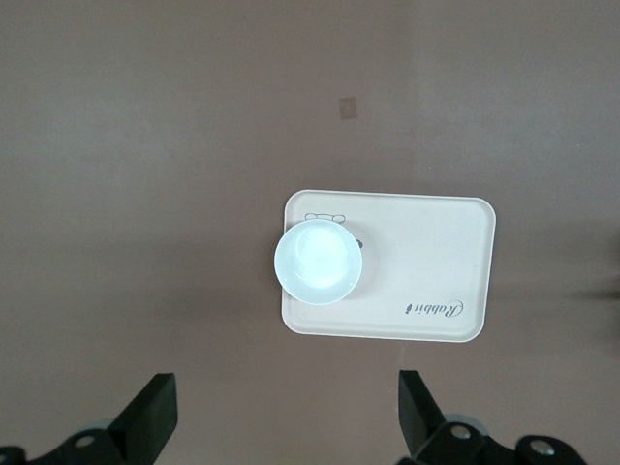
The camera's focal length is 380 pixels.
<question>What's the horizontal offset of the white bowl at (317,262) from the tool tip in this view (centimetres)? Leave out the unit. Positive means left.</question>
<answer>-1.6</answer>
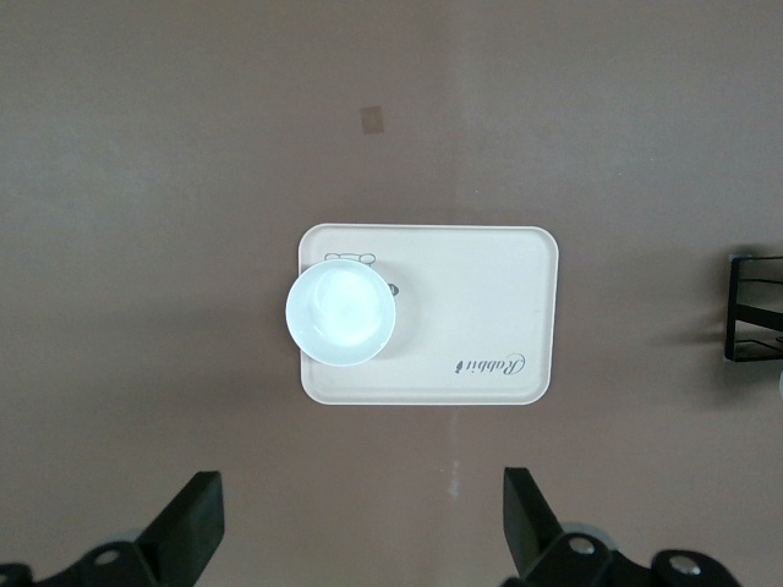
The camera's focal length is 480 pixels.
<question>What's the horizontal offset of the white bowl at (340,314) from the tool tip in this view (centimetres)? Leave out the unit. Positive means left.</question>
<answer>5.4</answer>
